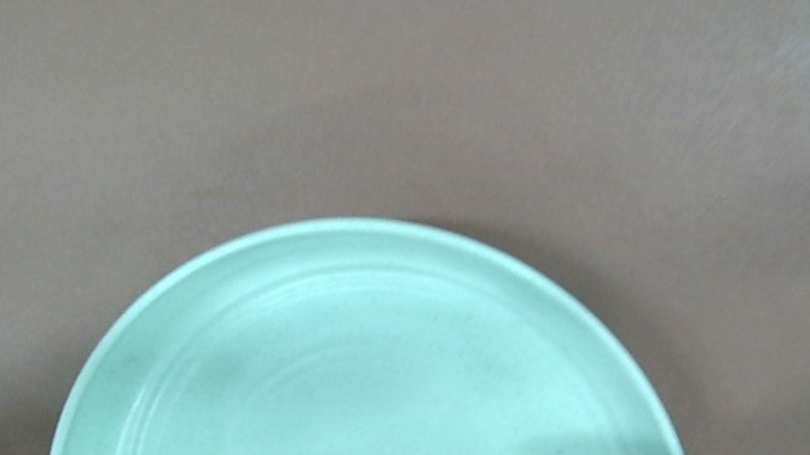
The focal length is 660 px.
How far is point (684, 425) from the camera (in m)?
0.21
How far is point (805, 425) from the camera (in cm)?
21.2
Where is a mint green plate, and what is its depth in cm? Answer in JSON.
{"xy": [319, 368], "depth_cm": 21.5}
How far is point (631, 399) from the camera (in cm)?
19.1
